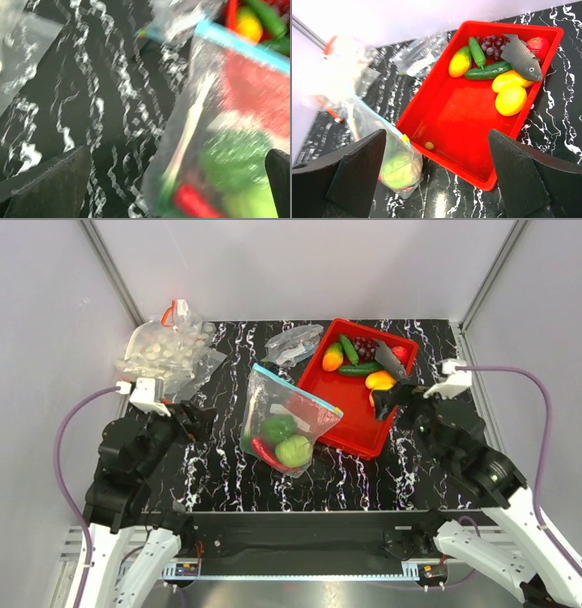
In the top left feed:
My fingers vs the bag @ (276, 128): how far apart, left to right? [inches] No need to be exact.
right 4
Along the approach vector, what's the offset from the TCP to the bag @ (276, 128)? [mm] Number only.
143
